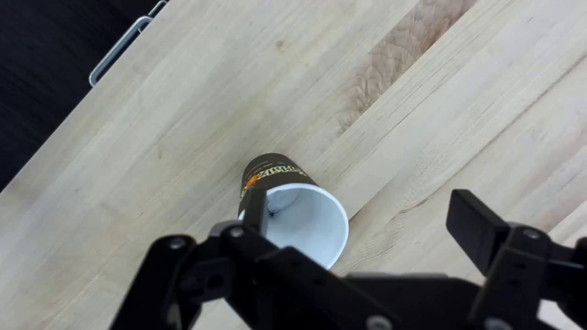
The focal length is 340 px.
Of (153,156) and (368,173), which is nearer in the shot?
(153,156)

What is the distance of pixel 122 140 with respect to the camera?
30.2 cm

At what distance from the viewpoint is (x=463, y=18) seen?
33.2 centimetres

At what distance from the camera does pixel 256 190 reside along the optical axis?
0.149 m

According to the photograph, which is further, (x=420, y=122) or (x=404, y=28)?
(x=420, y=122)

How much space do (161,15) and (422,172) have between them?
30.7 cm

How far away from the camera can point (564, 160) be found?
431 mm

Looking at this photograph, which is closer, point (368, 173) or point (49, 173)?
point (49, 173)

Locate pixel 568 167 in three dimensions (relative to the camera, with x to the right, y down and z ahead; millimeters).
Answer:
(354, 2, 437)

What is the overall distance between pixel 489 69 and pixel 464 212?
281 millimetres

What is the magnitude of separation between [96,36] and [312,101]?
100.0cm

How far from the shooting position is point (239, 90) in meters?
0.309

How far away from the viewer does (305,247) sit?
0.922 feet

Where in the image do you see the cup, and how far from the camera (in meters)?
[275, 171], 0.268 meters

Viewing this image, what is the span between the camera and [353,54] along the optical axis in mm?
320

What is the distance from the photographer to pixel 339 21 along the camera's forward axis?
1.005 feet

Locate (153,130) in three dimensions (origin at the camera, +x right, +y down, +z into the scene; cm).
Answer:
(-12.8, -3.3, 30.5)

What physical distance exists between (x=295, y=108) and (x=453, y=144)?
0.627 feet
